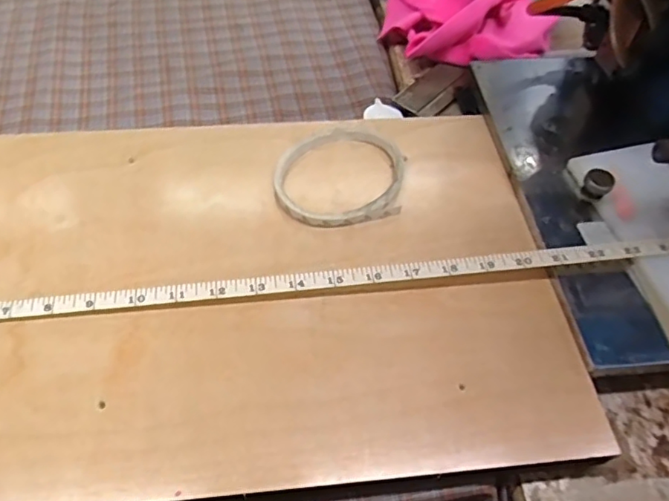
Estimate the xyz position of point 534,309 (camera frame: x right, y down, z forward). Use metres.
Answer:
(0.131, 0.040, 0.364)

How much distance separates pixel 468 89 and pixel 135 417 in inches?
15.47

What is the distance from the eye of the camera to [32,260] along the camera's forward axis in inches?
14.31

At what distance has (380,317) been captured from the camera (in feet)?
1.143

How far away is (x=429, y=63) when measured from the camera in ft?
1.795

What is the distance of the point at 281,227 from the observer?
1.286 feet

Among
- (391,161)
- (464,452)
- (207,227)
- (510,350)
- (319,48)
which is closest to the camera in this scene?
(464,452)

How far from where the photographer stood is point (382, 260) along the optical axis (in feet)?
1.258

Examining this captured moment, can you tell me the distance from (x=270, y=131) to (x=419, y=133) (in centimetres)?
12.2

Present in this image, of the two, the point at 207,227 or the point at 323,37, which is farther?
the point at 323,37

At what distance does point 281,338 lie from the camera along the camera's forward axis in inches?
13.37

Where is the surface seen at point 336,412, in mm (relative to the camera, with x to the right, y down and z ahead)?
(1, 94, 316)

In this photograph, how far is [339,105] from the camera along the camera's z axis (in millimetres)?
511

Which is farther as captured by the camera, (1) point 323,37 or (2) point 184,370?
(1) point 323,37

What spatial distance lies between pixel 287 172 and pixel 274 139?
0.038 meters

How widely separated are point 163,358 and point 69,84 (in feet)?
1.047

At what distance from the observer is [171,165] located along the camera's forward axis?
16.42 inches

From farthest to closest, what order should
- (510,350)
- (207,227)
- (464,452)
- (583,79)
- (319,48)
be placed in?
(319,48) → (583,79) → (207,227) → (510,350) → (464,452)

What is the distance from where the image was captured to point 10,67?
51.9cm

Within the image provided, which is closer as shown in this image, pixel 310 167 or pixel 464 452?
pixel 464 452

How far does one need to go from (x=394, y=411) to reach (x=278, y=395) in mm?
68

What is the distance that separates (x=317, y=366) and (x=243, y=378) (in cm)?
4.5

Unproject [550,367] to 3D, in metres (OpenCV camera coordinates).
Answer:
(0.134, 0.073, 0.342)
